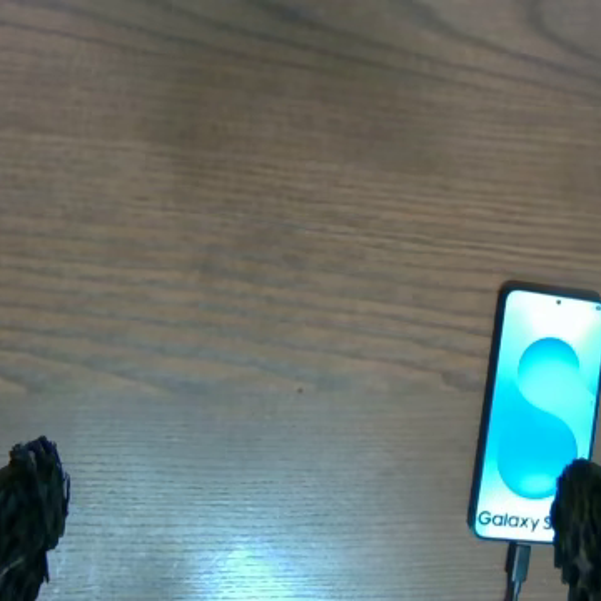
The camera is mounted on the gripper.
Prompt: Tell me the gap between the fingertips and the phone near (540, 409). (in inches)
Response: 11.3 inches

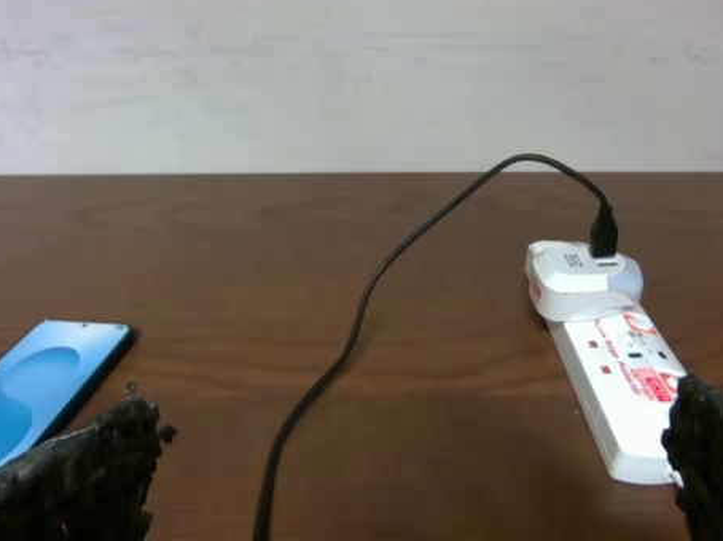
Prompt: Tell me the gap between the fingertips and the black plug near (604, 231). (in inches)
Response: 10.9 inches

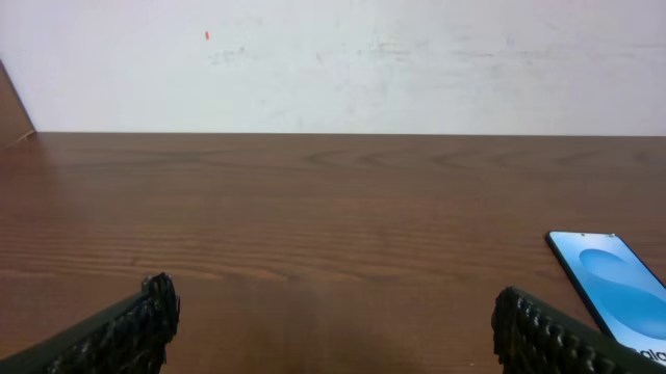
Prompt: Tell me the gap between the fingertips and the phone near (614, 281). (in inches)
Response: 13.3 inches

